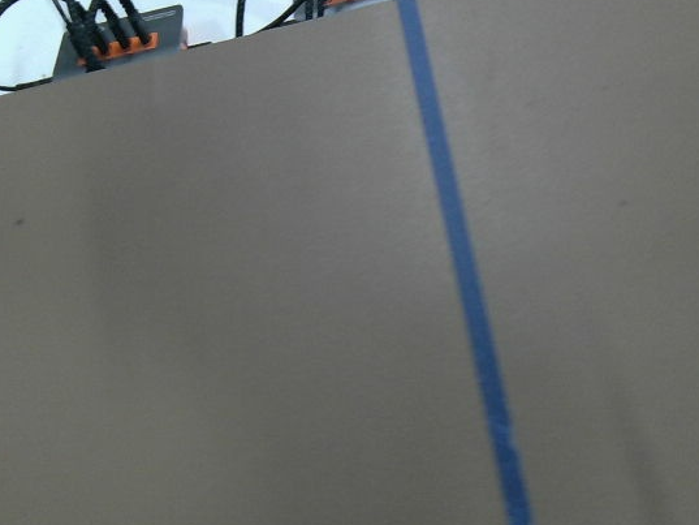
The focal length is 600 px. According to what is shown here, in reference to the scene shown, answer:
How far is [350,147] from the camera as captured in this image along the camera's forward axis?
0.300 metres

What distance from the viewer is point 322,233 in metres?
0.289

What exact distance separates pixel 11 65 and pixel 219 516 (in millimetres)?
388

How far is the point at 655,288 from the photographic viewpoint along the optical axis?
265 millimetres

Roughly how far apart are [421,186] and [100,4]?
25.0cm

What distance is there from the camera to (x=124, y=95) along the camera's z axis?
0.324 metres

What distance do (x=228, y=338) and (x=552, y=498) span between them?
0.155 metres

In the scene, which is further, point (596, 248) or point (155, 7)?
point (155, 7)

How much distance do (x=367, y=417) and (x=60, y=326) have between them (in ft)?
0.508

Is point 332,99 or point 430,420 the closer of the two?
point 430,420

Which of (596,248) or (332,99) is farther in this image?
(332,99)

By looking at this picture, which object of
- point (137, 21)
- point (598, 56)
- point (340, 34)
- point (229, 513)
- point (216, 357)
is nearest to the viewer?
point (229, 513)

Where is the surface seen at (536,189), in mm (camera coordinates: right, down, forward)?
(88, -34, 284)

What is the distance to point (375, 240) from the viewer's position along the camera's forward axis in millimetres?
285

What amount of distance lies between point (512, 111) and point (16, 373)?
0.889 ft

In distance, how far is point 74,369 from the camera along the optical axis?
0.929ft

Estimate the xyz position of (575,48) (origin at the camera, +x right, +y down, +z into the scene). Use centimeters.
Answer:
(11.3, -10.7, 30.2)

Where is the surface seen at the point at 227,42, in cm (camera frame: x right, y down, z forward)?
(-6.7, -12.0, 32.7)

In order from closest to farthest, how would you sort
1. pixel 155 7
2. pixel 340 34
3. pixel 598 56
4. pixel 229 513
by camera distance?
pixel 229 513 < pixel 598 56 < pixel 340 34 < pixel 155 7

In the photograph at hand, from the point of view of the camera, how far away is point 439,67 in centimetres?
30.8

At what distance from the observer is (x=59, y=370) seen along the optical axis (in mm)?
284

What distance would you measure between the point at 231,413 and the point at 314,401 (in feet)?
0.125

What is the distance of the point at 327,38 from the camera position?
320 mm
